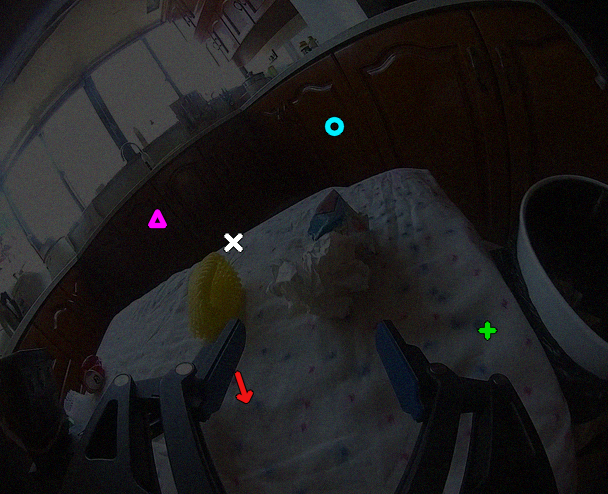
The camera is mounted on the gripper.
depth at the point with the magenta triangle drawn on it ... 1218 mm
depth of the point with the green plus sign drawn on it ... 115 mm
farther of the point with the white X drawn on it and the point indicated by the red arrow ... the point with the white X drawn on it
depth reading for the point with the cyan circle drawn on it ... 802 mm
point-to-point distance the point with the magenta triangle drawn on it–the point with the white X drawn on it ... 1150 mm
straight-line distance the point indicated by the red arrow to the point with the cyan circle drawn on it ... 912 mm
